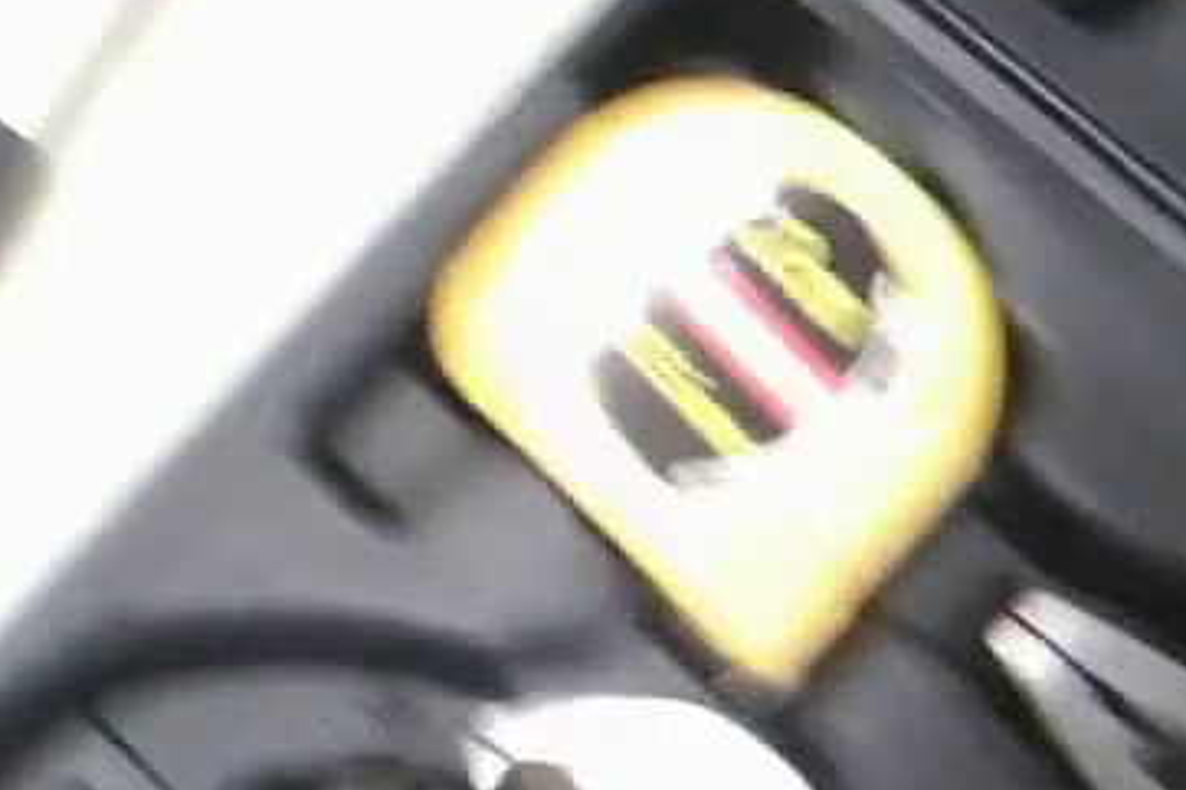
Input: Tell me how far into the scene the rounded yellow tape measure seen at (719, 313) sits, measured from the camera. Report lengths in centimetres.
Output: 19.6
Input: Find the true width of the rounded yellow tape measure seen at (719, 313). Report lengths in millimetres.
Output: 67
